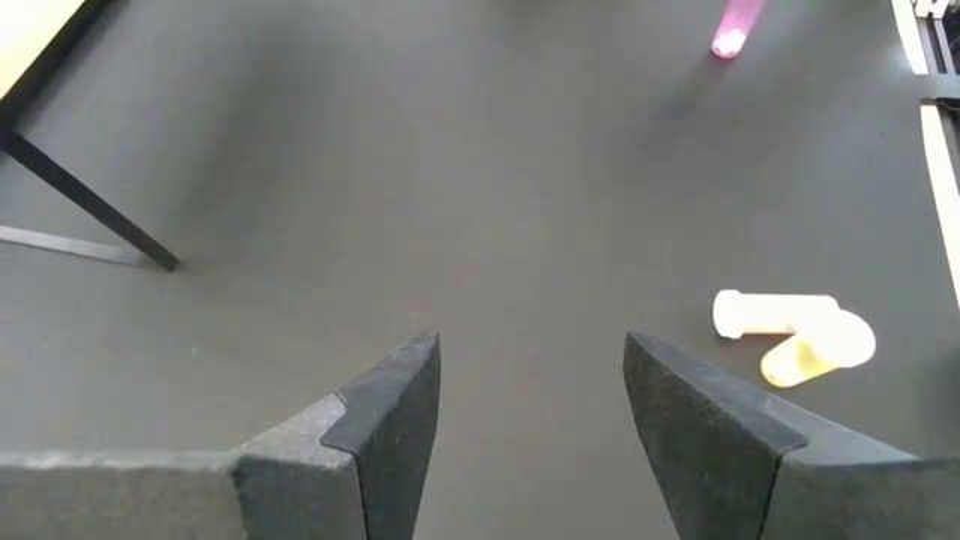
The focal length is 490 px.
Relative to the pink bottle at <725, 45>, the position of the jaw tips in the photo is lower.
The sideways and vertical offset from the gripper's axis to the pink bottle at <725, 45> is 19 cm right and 10 cm up.
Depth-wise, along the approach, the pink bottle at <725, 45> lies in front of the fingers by 34 cm.
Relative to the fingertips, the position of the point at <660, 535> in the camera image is lower.
